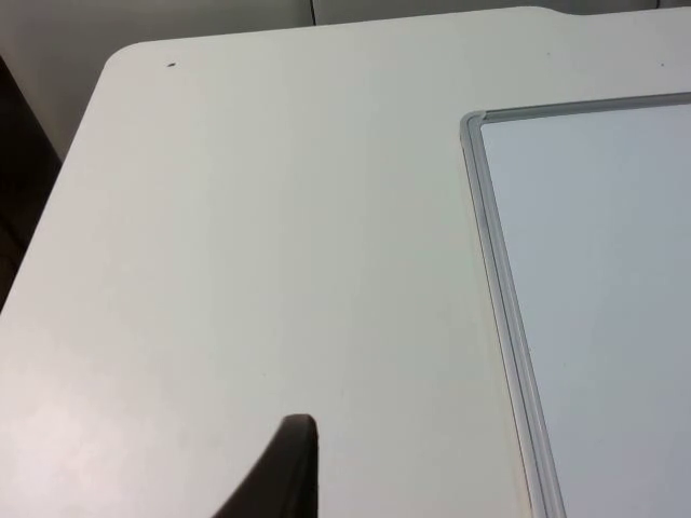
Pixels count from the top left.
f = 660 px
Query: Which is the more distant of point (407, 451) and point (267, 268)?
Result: Point (267, 268)
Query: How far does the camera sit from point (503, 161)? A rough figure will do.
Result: 56cm
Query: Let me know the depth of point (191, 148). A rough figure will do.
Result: 62cm
